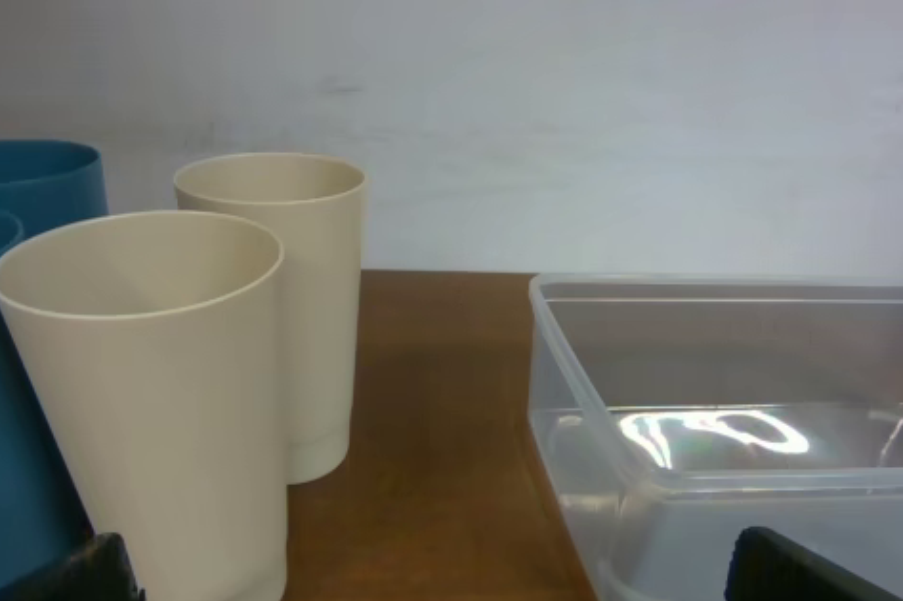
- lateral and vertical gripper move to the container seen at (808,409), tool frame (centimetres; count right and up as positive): (+27.0, -16.7)
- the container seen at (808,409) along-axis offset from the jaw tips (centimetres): 31.2
